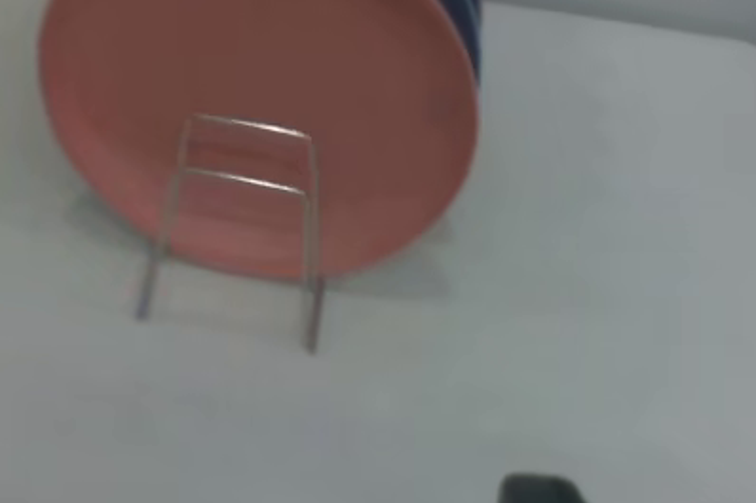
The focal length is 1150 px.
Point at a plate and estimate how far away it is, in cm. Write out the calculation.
Location: (247, 6)
Edge pixels: (44, 28), (476, 127)
Span in the image = √((476 − 44)² + (127 − 28)²) = 443 px
True span ≈ 19.3 cm
Depth = focal length × true span ÷ span in the image = 1150 × 19.3 ÷ 443 = 50.1 cm
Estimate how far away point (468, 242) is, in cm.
62.1
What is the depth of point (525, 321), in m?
0.589
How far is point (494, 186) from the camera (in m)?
0.651
